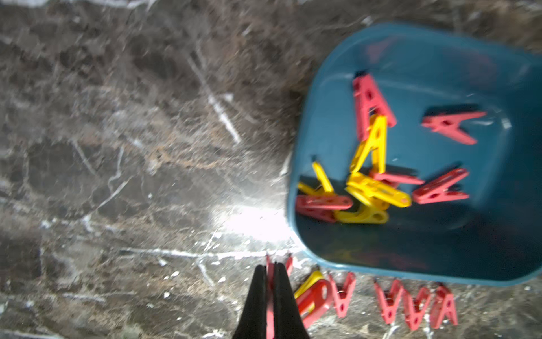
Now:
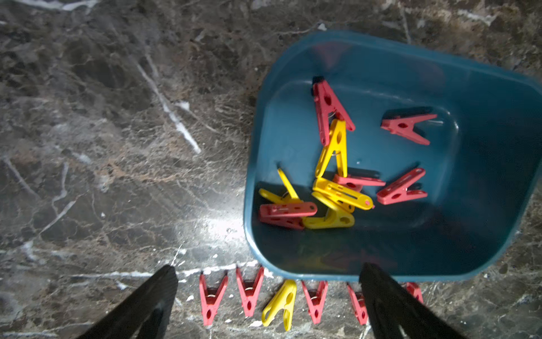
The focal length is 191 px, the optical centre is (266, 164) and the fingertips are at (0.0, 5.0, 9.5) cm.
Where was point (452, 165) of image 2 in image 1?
[498, 167]
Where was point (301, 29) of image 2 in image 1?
[346, 22]
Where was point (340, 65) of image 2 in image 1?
[384, 60]
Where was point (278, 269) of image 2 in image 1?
[316, 257]
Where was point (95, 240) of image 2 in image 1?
[142, 218]
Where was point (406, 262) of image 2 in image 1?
[441, 263]
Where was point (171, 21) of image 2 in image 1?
[221, 16]
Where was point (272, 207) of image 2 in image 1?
[307, 198]
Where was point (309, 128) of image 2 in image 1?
[347, 123]
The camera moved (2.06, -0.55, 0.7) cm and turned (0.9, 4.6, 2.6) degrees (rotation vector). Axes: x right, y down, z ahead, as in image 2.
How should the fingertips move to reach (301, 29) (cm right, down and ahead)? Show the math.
Same point in image 1: (346, 22)
Lens distortion: small
Without the rotation = (346, 22) rotated by (-0.9, -4.6, -2.6) degrees = (322, 27)
Disparity in x = 322 − 301 = 21 px
Pixels from centre = 322 − 266 = 56 px
Depth = (focal length × move right − pixels from centre × move ahead) ÷ disparity = (191 × 2.06 − 56 × 0.7) ÷ 21 = (393.46 − 39.2) ÷ 21 = 354.26 ÷ 21 = 16.9 cm
Right of the camera ≈ 3.1 cm
Down from the camera ≈ -11.3 cm
Offset = (right, down, depth) − fingertips = (3.1, -11.3, 16.9) − (0.0, 5.0, 9.5) = (3.1, -16.3, 7.4) cm
Would closing now pinch that exact spot? no
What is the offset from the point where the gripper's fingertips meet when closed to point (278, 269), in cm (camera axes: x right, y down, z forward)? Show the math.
Same point in image 1: (316, 257)
Lens distortion: small
Without the rotation = (316, 257) rotated by (-0.9, -4.6, -2.6) degrees = (304, 257)
Disparity in x = 304 − 278 = 26 px
Pixels from centre = 304 − 266 = 38 px
Depth = (focal length × move right − pixels from centre × move ahead) ÷ disparity = (191 × 2.06 − 38 × 0.7) ÷ 26 = (393.46 − 26.6) ÷ 26 = 366.86 ÷ 26 = 14.1 cm
Right of the camera ≈ 0.9 cm
Down from the camera ≈ 7.2 cm
Offset = (right, down, depth) − fingertips = (0.9, 7.2, 14.1) − (0.0, 5.0, 9.5) = (0.9, 2.2, 4.6) cm
Would closing now pinch that exact spot? no
